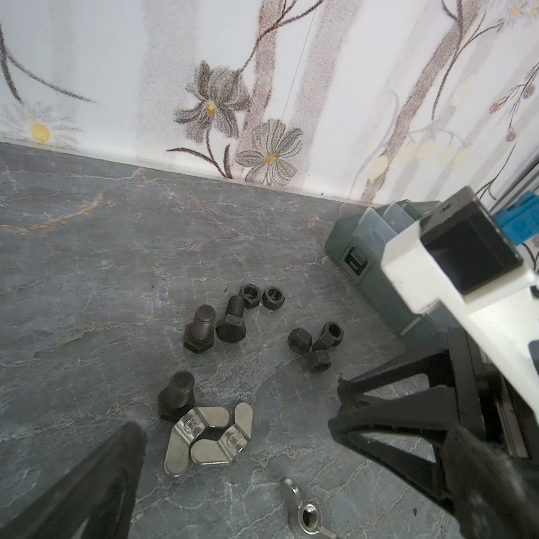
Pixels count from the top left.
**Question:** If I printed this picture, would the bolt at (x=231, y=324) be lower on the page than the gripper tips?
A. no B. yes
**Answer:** A.

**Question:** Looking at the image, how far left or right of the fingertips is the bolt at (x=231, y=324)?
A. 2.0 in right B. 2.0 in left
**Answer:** B.

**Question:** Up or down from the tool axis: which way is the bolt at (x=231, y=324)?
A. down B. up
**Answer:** A.

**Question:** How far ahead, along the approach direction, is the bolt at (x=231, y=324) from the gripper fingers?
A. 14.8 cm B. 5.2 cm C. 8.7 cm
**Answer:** A.

